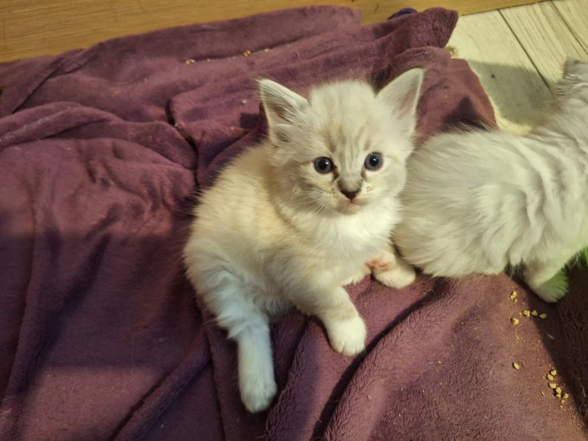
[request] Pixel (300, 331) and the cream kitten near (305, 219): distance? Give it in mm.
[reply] Somewhere around 76 mm.
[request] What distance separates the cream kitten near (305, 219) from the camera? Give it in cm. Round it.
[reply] Roughly 31 cm from the viewpoint.
